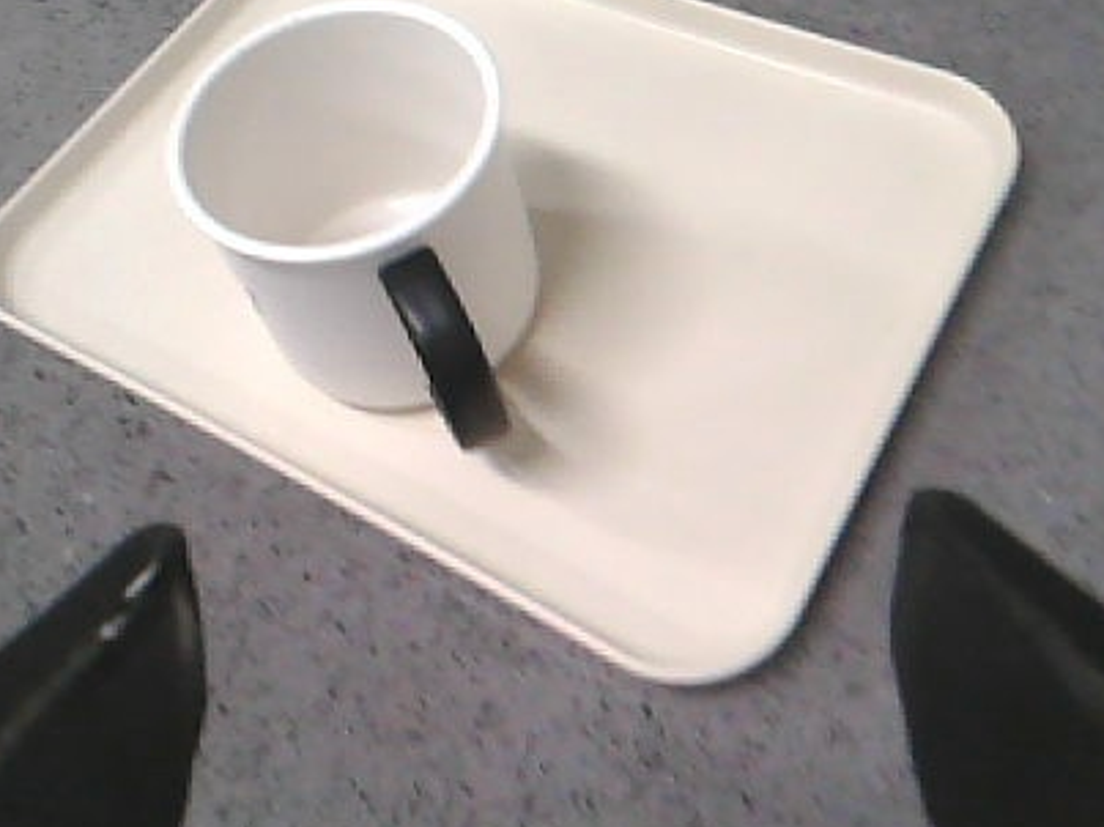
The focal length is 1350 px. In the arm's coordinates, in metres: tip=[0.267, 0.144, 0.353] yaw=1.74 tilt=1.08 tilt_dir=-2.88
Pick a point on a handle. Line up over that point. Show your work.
Handle: pixel (436, 321)
Where the gripper would land: below the picture
Error right in the picture ≈ -0.057 m
Error up in the picture ≈ 0.153 m
Picture right, in the arm's axes = (cos(yaw), sin(yaw)) = (cos(1.74), sin(1.74)) = (-0.168, 0.986)
Picture up, in the arm's axes = (-sin(yaw), cos(yaw)) = (-0.986, -0.168)
Move = error right * picture right + error up * picture up = -0.057 * (-0.168, 0.986) + 0.153 * (-0.986, -0.168) = (-0.141, -0.082) m
New position = tip + move = (0.267, 0.144) + (-0.141, -0.082) = (0.126, 0.062) m
Length of the move = sqrt((-0.141)^2 + (-0.082)^2) = 0.163 m
Already lined up (within 0.02 m)? 0.163 >= 0.02, so no
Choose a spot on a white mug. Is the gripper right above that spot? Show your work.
White mug: pixel (338, 162)
Where the gripper would land: below the picture
Error right in the picture ≈ -0.103 m
Error up in the picture ≈ 0.251 m
Picture right, in the arm's axes = (cos(yaw), sin(yaw)) = (cos(1.74), sin(1.74)) = (-0.168, 0.986)
Picture up, in the arm's axes = (-sin(yaw), cos(yaw)) = (-0.986, -0.168)
Move = error right * picture right + error up * picture up = -0.103 * (-0.168, 0.986) + 0.251 * (-0.986, -0.168) = (-0.230, -0.144) m
New position = tip + move = (0.267, 0.144) + (-0.230, -0.144) = (0.037, 0.000) m
Length of the move = sqrt((-0.230)^2 + (-0.144)^2) = 0.271 m
Lined up (within 0.02 m)? 0.271 >= 0.02, so no
